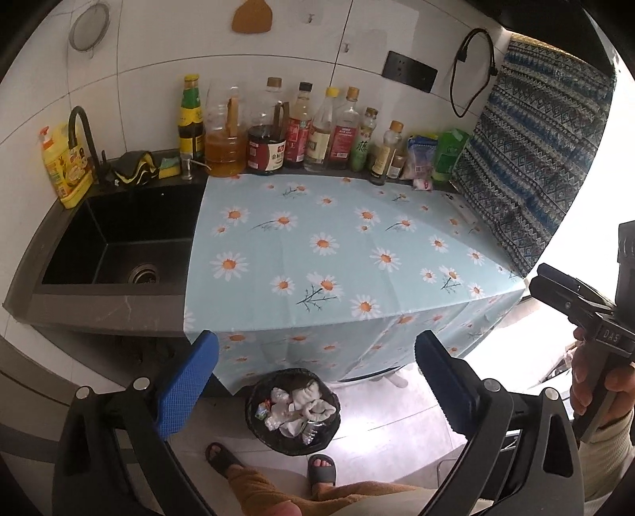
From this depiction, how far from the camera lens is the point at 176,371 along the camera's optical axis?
3.00 inches

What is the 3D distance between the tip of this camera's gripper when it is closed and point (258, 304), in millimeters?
262

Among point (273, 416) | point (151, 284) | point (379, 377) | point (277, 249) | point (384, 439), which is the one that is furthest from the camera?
point (379, 377)

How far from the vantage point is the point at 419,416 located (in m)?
1.056

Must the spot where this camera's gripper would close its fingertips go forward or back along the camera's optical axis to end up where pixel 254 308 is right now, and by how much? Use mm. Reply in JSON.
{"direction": "forward", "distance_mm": 236}

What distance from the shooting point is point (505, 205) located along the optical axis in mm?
598

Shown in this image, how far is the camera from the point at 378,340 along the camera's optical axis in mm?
503

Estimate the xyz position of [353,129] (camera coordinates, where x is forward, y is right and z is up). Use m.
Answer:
(0.597, 0.096, 0.372)

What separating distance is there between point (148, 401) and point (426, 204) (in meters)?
0.767

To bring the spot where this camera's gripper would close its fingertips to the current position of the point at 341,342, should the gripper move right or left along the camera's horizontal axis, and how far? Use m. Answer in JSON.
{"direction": "right", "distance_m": 0.047}

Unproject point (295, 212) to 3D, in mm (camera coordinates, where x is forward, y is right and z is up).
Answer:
(529, -50, 116)

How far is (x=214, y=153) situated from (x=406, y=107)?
0.559 metres

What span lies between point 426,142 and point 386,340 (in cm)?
61.5

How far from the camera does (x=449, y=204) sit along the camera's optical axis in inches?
28.54

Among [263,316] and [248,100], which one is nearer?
[263,316]

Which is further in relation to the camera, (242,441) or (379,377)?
(379,377)

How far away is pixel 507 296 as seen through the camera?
535mm

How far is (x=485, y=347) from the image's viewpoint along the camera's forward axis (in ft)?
4.373

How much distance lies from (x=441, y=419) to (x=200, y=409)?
1.266m

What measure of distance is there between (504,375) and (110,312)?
1992 millimetres

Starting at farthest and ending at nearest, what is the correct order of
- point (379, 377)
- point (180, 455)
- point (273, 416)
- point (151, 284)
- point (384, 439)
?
point (379, 377) > point (384, 439) > point (180, 455) > point (273, 416) > point (151, 284)

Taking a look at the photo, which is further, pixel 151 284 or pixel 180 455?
pixel 180 455

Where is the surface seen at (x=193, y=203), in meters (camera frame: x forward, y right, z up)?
(0.575, -0.331, 0.165)

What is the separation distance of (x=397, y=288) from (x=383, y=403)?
3.052 feet

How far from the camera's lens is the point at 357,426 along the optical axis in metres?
0.988

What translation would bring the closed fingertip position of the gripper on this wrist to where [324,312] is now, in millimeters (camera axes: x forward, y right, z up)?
(257, 10, -41)

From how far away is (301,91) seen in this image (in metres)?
0.480
